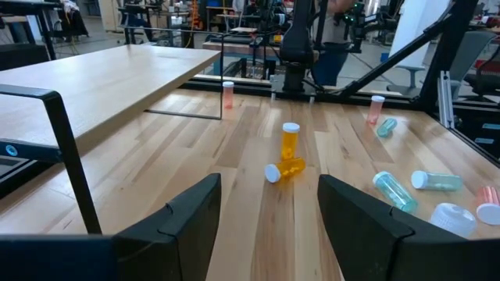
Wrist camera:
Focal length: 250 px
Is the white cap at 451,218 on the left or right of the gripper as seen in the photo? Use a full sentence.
Compared with the jaws, the white cap at 451,218 is off to the right.
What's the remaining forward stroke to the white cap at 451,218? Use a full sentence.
In the pointing direction, the distance still to close between the jaws and the white cap at 451,218 is 4.4in.
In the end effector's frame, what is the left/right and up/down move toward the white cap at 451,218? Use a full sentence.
To center the white cap at 451,218 on the tool axis, the gripper moves 7.4in right and 3.9in down.
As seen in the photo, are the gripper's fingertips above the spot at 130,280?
Yes.
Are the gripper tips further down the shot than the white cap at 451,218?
No.
